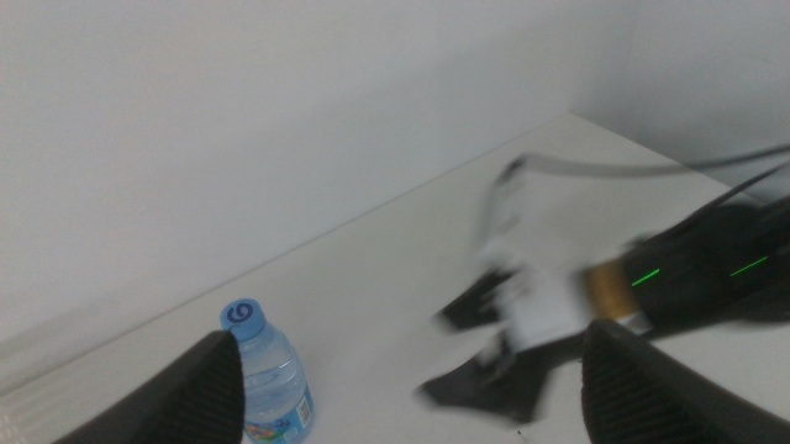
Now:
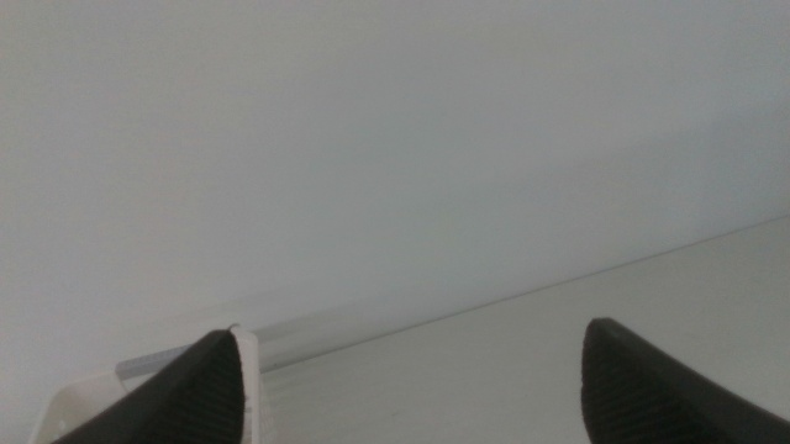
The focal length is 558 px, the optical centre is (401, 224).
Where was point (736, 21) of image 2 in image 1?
out of view
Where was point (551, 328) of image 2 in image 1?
[321, 277]
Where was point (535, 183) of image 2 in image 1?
[280, 139]
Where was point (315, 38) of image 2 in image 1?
out of view
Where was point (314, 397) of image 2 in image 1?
[77, 404]
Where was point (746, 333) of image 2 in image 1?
[484, 248]
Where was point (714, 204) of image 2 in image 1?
[451, 137]
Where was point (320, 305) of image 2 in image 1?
[64, 304]
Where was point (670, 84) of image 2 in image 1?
[389, 30]
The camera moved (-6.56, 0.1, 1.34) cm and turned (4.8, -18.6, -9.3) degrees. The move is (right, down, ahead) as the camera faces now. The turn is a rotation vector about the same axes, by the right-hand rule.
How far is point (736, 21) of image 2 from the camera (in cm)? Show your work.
Match in image 1: out of view, so can't triangulate
Estimated depth ≈ 58.1 cm
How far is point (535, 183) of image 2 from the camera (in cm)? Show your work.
Match in image 1: (280, 139)
Lens distortion: small
Corrected for the turn = (280, 139) rotated by (-4.8, 18.6, 9.3) degrees = (474, 184)
Parallax in x = 474 − 535 = -61 px
Pixels from centre = 474 − 401 = 73 px
Depth = (focal length × move right − pixels from centre × move ahead) ÷ parallax = (558 × (-6.56) − 73 × 1.34) ÷ (-61) = (-3660.48 − 97.82) ÷ (-61) = -3758.3 ÷ (-61) = 61.6 cm
